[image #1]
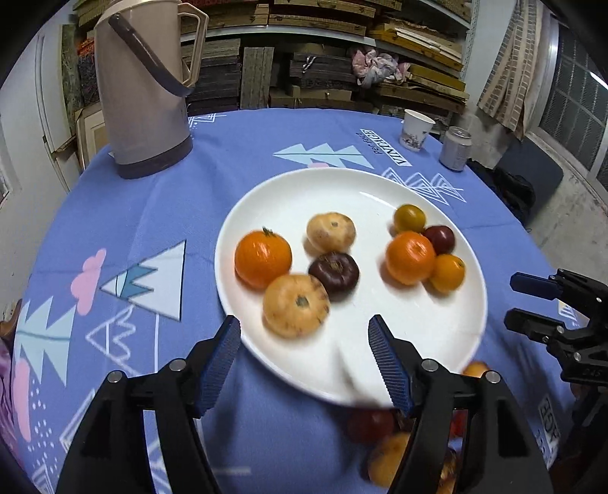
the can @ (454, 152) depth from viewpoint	382 mm
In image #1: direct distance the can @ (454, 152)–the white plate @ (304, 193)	375 mm
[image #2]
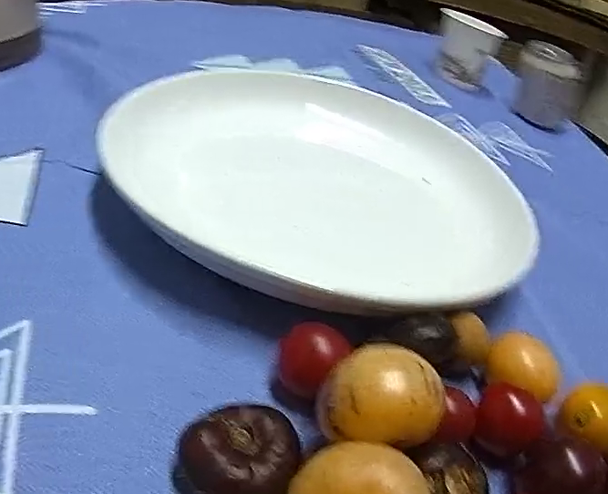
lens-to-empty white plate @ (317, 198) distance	334 mm
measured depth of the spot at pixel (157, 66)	495 mm
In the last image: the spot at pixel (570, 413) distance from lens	217 mm
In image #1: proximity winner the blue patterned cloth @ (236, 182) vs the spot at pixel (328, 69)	the blue patterned cloth @ (236, 182)
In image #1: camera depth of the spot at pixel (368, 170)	352 mm
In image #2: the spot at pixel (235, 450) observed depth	171 mm
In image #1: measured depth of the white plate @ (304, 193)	260 mm
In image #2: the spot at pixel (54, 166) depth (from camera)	326 mm
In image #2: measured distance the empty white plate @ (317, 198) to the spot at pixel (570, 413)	185 mm
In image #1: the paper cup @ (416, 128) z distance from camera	402 mm
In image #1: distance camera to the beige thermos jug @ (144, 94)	210 mm
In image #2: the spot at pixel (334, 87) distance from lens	426 mm
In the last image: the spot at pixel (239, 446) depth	172 mm
